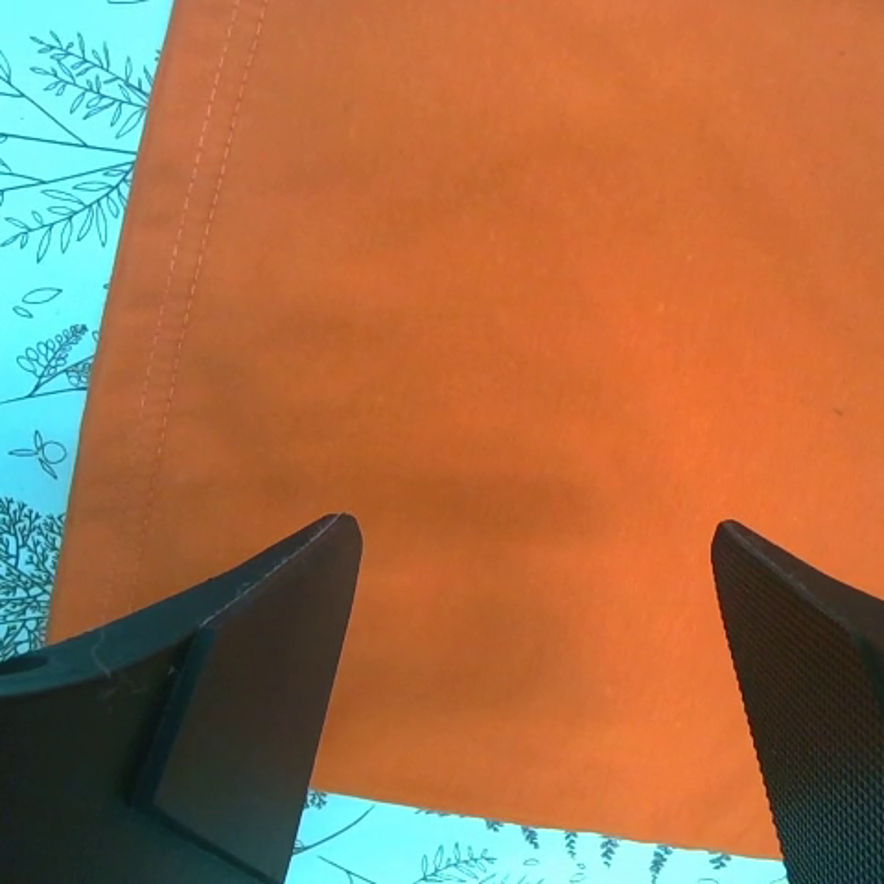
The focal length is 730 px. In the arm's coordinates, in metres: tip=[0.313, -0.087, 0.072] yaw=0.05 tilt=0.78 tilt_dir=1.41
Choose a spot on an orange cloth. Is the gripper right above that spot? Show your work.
Orange cloth: pixel (547, 286)
Where the gripper would land: (493, 489)
Gap right in the image ~ 0.016 m
Gap up in the image ~ 0.056 m
Image right, in the arm's axes = (cos(yaw), sin(yaw)) = (cos(0.05), sin(0.05)) = (0.999, 0.050)
Image up, in the arm's axes = (-sin(yaw), cos(yaw)) = (-0.050, 0.999)
Move = gap right * image right + gap up * image up = 0.016 * (0.999, 0.050) + 0.056 * (-0.050, 0.999) = (0.013, 0.057) m
Goal = tip + move = (0.313, -0.087) + (0.013, 0.057) = (0.326, -0.030) m
Distance to move = sqrt(0.013**2 + 0.057**2) = 0.058 m
Lined up (within 0.02 m)? 0.058 >= 0.02, so no
